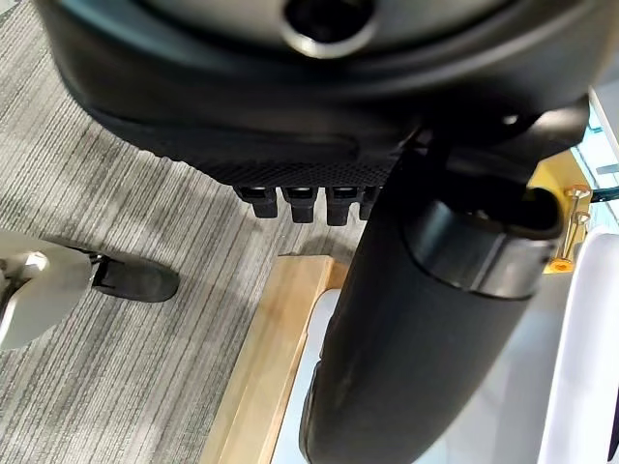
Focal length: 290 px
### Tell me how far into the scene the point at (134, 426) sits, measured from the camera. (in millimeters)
487 mm

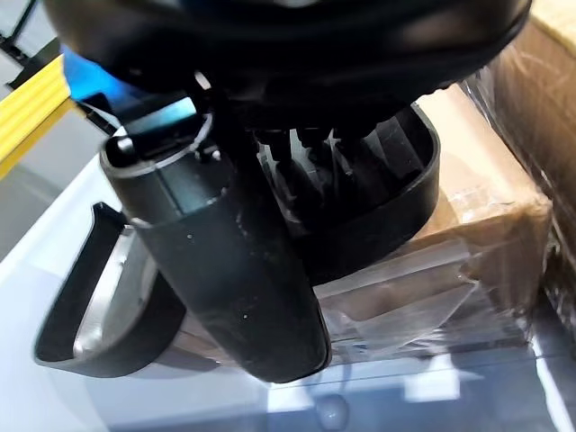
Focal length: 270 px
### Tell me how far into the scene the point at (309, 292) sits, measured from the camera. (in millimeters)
82 mm

